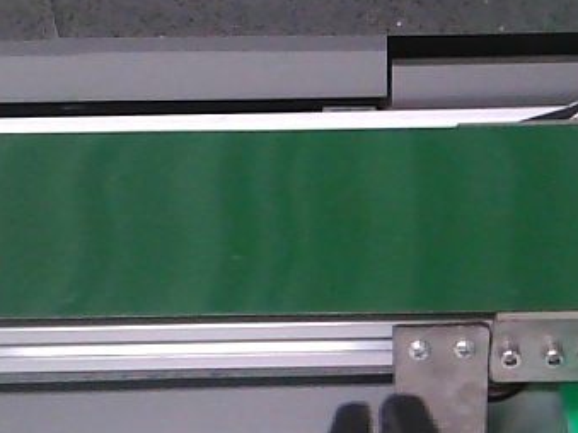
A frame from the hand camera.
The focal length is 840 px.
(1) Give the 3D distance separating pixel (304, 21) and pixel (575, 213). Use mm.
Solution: about 280mm
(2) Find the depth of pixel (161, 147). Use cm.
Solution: about 40.9cm
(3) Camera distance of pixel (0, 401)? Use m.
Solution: about 0.370m
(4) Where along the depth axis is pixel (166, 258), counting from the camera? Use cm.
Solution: about 32.7cm
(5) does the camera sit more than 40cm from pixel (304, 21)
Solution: yes
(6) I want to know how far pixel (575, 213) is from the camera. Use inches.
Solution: about 13.1in
